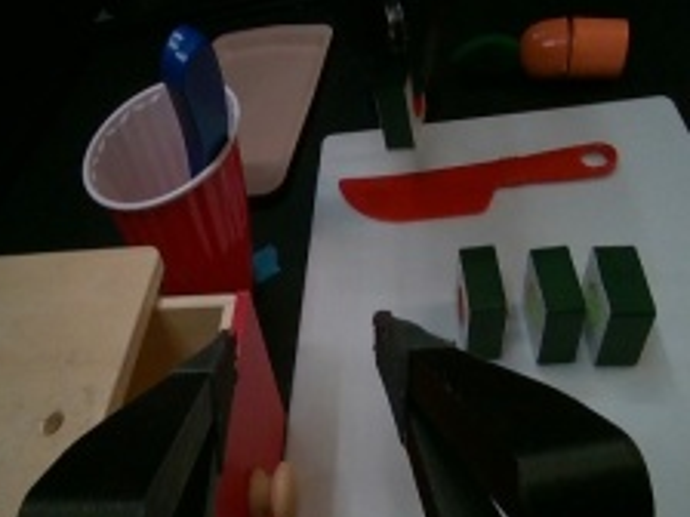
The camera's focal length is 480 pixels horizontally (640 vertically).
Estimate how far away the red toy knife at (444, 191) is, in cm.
31.7
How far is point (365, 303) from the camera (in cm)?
30.6
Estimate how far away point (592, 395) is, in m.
0.241
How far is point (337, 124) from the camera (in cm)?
41.7
